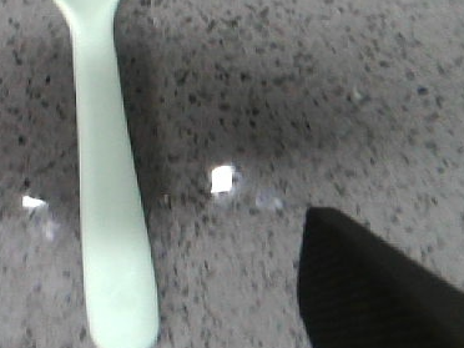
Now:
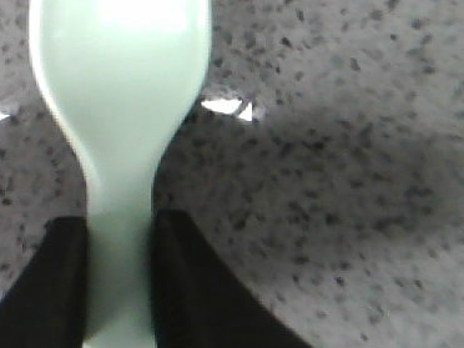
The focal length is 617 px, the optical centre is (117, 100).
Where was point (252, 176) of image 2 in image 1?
[188, 45]
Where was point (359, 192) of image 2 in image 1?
[262, 57]
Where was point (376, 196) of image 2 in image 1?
[274, 59]
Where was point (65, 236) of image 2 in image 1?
on the gripper
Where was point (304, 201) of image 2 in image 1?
[225, 63]
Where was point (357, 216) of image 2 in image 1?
[262, 74]
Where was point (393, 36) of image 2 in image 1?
out of view
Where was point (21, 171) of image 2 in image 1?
[25, 40]
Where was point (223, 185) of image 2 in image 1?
[168, 51]
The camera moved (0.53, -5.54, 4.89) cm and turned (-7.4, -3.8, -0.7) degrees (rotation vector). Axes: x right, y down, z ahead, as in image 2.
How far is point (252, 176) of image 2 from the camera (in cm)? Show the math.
Same point in image 1: (188, 45)
Lens distortion: small
With the camera's turn undone = (188, 45) rotated by (7.4, 3.8, 0.7) degrees = (233, -37)
Shift in y = -37 - 176 = -213 px
Pixels from centre = -37 - 100 = -137 px
Depth = (focal length · move down - pixels from centre · move ahead) / shift = (617 · (-5.54) - (-137) · 4.89) / (-213) = (-3418.18 - (-669.93)) / (-213) = -2748.25 / (-213) = 12.9 cm
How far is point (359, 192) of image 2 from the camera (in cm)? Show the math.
Same point in image 1: (262, 57)
Lens distortion: small
With the camera's turn undone = (262, 57) rotated by (7.4, 3.8, 0.7) degrees = (310, -24)
Shift in y = -24 - 192 = -216 px
Pixels from centre = -24 - 100 = -124 px
Depth = (focal length · move down - pixels from centre · move ahead) / shift = (617 · (-5.54) - (-124) · 4.89) / (-216) = (-3418.18 - (-606.36)) / (-216) = -2811.82 / (-216) = 13.0 cm
